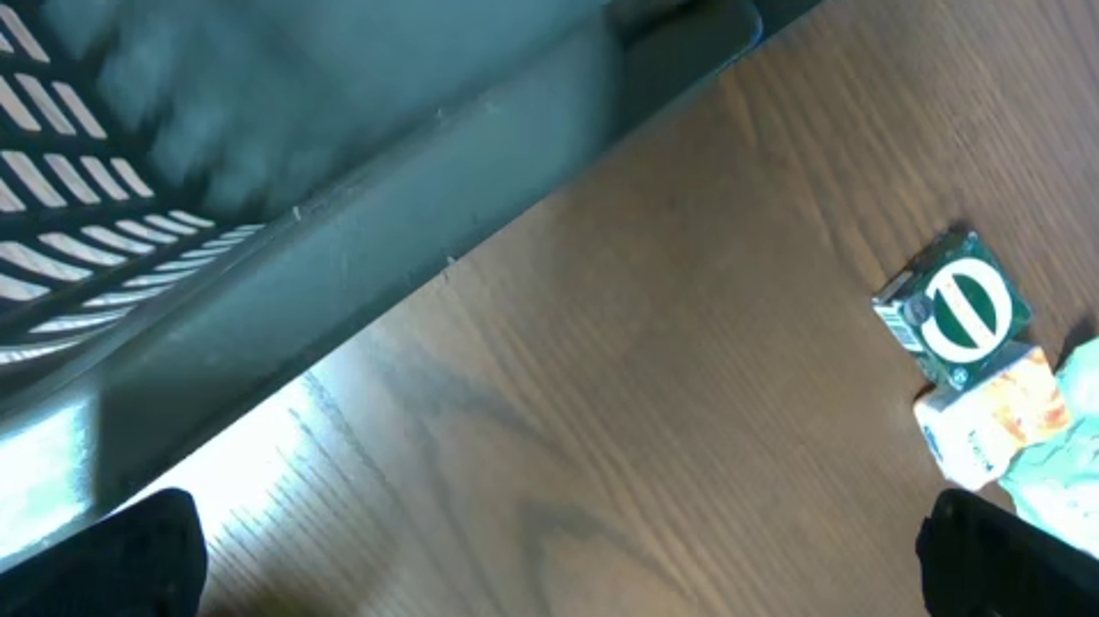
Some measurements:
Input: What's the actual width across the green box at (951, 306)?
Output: around 6.5cm
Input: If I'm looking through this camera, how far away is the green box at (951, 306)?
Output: around 39.8cm
